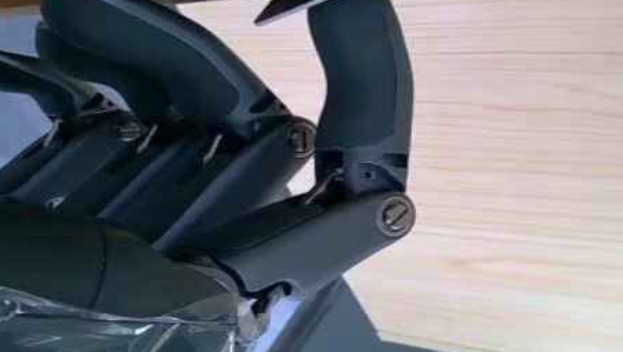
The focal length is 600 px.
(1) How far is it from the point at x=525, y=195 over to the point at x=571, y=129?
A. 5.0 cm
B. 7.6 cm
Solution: A.
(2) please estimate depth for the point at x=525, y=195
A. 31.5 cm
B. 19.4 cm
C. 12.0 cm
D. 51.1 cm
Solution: A.
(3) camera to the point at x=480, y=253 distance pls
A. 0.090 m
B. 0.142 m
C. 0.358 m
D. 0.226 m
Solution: C.
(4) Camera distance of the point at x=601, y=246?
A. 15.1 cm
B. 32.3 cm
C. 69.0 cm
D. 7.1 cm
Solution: B.
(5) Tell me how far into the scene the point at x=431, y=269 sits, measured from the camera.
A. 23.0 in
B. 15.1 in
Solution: B.
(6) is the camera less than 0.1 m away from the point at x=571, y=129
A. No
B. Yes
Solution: A.
